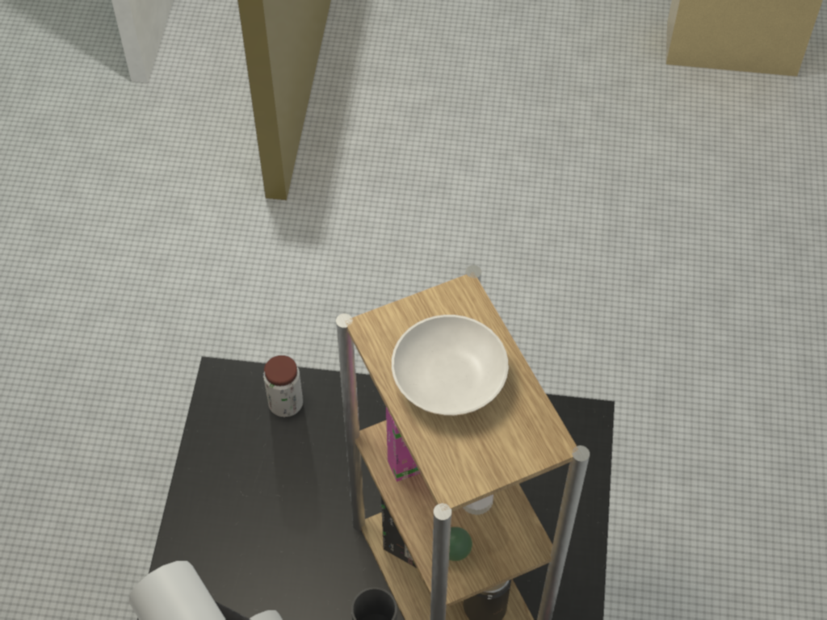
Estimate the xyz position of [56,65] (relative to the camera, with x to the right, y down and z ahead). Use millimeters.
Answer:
(-1026, -701, 3988)

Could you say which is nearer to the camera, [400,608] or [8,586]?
[400,608]

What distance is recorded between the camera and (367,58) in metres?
4.006

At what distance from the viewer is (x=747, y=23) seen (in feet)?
12.539

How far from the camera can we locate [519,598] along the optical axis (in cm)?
229.5

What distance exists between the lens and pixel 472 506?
2.023 meters

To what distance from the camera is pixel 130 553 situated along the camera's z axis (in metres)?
3.158

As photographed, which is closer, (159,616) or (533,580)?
(159,616)

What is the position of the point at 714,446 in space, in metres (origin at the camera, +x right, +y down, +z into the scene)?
(0.717, 0.326, 3.312)

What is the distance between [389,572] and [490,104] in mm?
1905

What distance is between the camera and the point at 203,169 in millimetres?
3778

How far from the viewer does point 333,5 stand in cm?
412.5

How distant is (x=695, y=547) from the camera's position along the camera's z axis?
3169 mm

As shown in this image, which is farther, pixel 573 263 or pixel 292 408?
pixel 573 263

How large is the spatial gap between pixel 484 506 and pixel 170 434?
4.833 feet

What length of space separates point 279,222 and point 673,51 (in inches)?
48.49

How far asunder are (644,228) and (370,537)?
5.246ft

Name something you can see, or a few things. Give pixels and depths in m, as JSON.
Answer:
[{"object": "jar", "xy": [283, 386], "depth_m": 2.405}, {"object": "ball", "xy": [459, 544], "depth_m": 1.958}]
